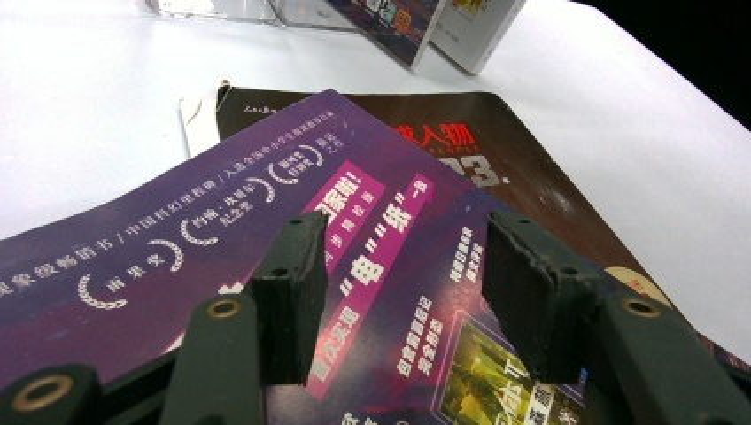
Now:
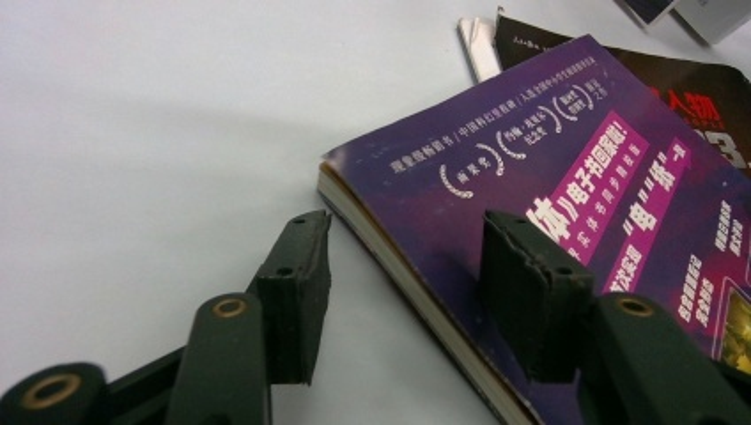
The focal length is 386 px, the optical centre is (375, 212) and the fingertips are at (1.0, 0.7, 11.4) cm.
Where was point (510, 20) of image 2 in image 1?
[242, 89]
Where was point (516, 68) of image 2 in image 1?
[224, 142]
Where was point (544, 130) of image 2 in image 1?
[250, 203]
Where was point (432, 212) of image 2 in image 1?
[43, 339]
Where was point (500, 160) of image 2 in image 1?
[179, 252]
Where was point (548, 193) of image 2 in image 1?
[240, 276]
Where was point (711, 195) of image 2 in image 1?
[451, 225]
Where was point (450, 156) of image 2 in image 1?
[103, 263]
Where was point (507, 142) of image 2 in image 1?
[194, 229]
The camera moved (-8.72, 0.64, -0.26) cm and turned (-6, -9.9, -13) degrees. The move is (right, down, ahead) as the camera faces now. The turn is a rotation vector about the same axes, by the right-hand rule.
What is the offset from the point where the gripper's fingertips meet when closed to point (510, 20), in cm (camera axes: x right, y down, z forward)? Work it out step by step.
In image 1: (242, 89)
Lens distortion: small
With the camera's turn undone = (242, 89) rotated by (6, 9.9, 13) degrees = (344, 29)
Disparity in x = 344 - 510 = -166 px
Pixels from centre = 344 - 375 = -31 px
Depth = (focal length × move right - pixels from centre × move ahead) / disparity = (386 × (-8.72) - (-31) × (-0.26)) / (-166) = (-3365.92 - 8.06) / (-166) = -3373.98 / (-166) = 20.3 cm
Right of the camera ≈ 7.2 cm
Down from the camera ≈ -10.2 cm
Offset = (right, down, depth) - fingertips = (7.2, -10.2, 20.3) - (1.0, 0.7, 11.4) = (6.2, -10.9, 8.9) cm
Would the fingertips close on that exact spot? no
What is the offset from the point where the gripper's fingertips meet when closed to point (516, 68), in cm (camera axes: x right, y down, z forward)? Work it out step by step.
In image 1: (224, 142)
Lens distortion: small
With the camera's turn undone = (224, 142) rotated by (6, 9.9, 13) degrees = (316, 79)
Disparity in x = 316 - 516 = -200 px
Pixels from centre = 316 - 375 = -59 px
Depth = (focal length × move right - pixels from centre × move ahead) / disparity = (386 × (-8.72) - (-59) × (-0.26)) / (-200) = (-3365.92 - 15.34) / (-200) = -3381.26 / (-200) = 16.9 cm
Right of the camera = (x - centre x) × depth / focal length = (516 - 375) × 16.9 / 386 = 6.2 cm
Down from the camera = (y - centre y) × depth / focal length = (68 - 212) × 16.9 / 386 = -6.3 cm
Offset = (right, down, depth) - fingertips = (6.2, -6.3, 16.9) - (1.0, 0.7, 11.4) = (5.2, -7.0, 5.5) cm
Would the fingertips close on that exact spot? no
